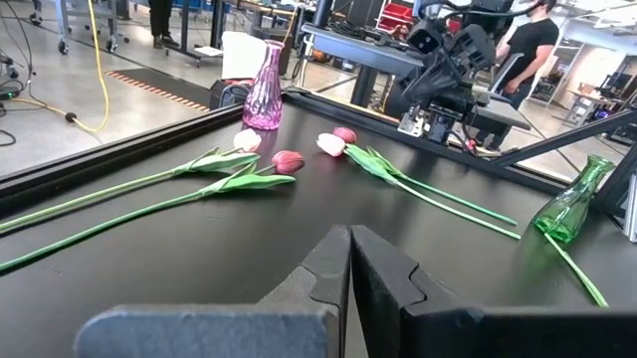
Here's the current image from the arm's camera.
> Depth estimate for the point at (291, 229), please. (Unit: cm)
34.9 centimetres
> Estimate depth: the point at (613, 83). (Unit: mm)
4360 millimetres
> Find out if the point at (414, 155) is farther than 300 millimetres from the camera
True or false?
true
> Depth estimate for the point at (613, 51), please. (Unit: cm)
432.0 centimetres
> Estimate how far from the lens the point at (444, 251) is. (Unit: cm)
38.4 centimetres
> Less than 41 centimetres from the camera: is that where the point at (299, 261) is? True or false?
true
